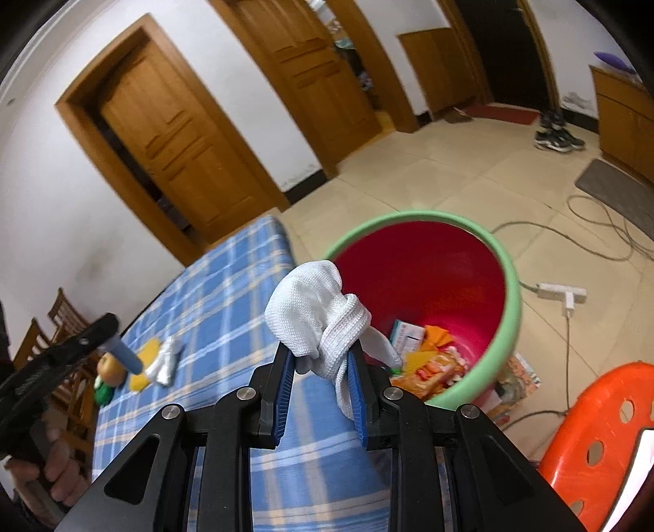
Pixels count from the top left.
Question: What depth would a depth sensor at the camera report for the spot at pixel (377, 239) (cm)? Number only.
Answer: 31.6

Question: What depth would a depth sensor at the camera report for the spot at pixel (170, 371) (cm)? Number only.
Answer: 27.5

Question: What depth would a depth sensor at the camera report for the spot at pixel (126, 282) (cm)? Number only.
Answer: 170.0

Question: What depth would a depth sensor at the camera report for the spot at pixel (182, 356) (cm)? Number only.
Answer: 29.9

